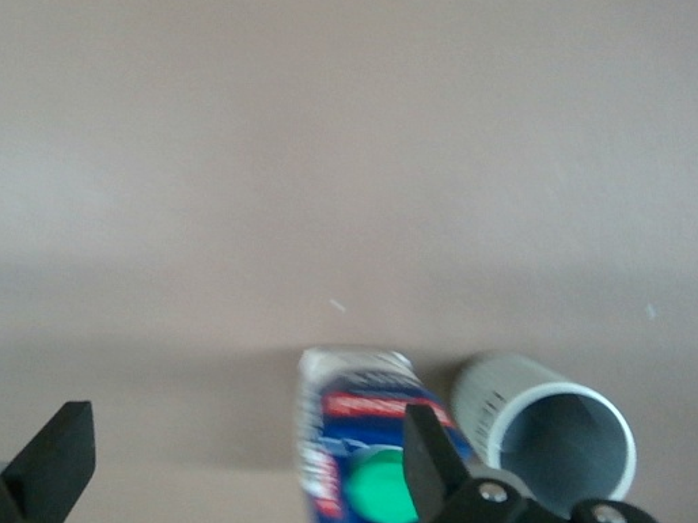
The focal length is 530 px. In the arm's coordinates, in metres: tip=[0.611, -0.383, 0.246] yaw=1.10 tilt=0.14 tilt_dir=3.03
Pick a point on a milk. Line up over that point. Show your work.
Milk: at (365, 440)
Going straight down, the gripper lands at: (284, 327)
Gap right in the image ≈ 0.046 m
Gap up in the image ≈ -0.034 m
Image right, in the arm's axes = (cos(yaw), sin(yaw)) = (cos(1.10), sin(1.10)) = (0.454, 0.891)
Image up, in the arm's axes = (-sin(yaw), cos(yaw)) = (-0.891, 0.454)
Move = gap right · image right + gap up · image up = 0.046 · (0.454, 0.891) + (-0.034) · (-0.891, 0.454) = (0.051, 0.026) m
Target = tip + move = (0.611, -0.383) + (0.051, 0.026) = (0.662, -0.357) m
Distance to move = √(0.051² + 0.026²) = 0.057 m
Lined up to begin with (within 0.02 m)? 0.057 ≥ 0.02, so no
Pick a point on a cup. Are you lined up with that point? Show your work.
Cup: at (556, 438)
Going straight down, the gripper lands at: (284, 327)
Gap right in the image ≈ 0.194 m
Gap up in the image ≈ -0.077 m
Image right, in the arm's axes = (cos(yaw), sin(yaw)) = (cos(1.10), sin(1.10)) = (0.454, 0.891)
Image up, in the arm's axes = (-sin(yaw), cos(yaw)) = (-0.891, 0.454)
Move = gap right · image right + gap up · image up = 0.194 · (0.454, 0.891) + (-0.077) · (-0.891, 0.454) = (0.157, 0.138) m
Target = tip + move = (0.611, -0.383) + (0.157, 0.138) = (0.768, -0.245) m
Distance to move = √(0.157² + 0.138²) = 0.209 m
Lined up (within 0.02 m)? 0.209 ≥ 0.02, so no
